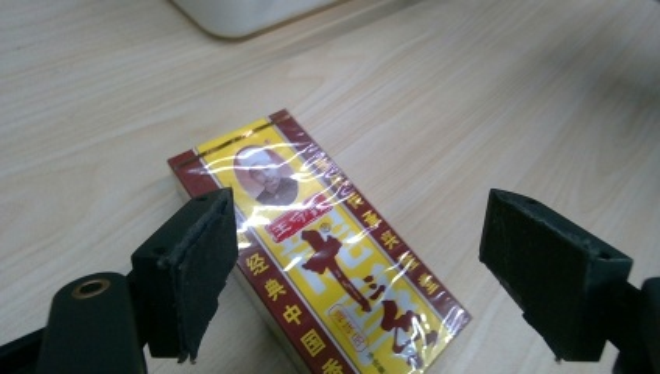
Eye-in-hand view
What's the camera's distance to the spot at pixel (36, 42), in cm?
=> Looks like 18.4 centimetres.
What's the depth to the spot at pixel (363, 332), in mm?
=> 113 millimetres.
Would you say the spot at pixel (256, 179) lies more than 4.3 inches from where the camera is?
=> Yes
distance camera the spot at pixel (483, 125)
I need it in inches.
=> It's about 8.7 inches away.
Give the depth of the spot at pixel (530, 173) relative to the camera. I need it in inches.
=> It's 8.1 inches away.
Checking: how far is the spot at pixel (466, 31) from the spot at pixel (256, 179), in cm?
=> 23.8 centimetres
